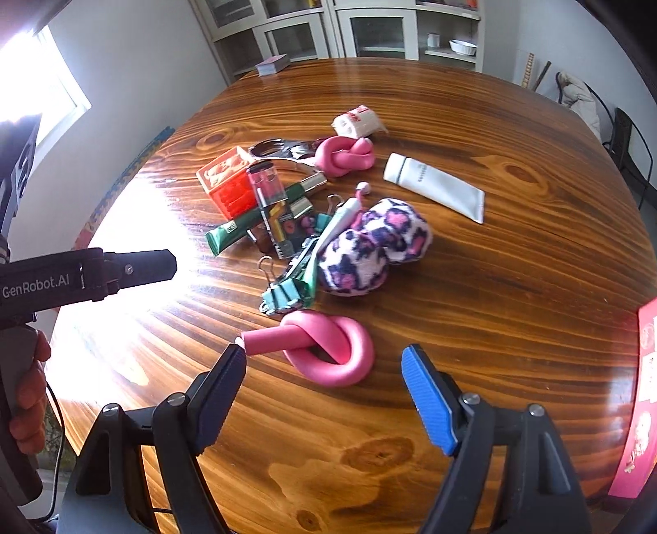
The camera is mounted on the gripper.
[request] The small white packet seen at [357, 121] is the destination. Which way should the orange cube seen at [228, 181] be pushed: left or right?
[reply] Right.
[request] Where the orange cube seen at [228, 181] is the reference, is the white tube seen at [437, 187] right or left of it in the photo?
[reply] Right.
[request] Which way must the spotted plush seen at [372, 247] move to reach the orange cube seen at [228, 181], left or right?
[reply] Left.
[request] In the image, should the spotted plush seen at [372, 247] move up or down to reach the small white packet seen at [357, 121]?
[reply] Up.
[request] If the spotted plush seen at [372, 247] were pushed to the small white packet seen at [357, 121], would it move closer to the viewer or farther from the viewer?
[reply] Farther.
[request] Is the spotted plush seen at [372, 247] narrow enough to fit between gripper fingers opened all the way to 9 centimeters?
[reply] Yes.
